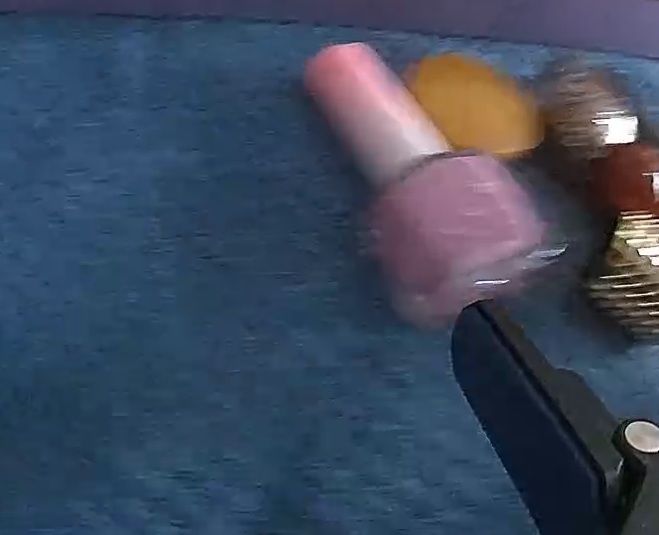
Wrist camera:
Weighing point (526, 432) against point (516, 304) for camera distance, the nearer is point (526, 432).
From the lens, point (285, 331) is about 0.13 metres away.
The pink bottle at pixel (416, 182) is at a depth of 0.14 metres.
From the lens, point (30, 492) is about 0.10 metres away.
The image puts point (91, 283) at a depth of 0.12 metres.
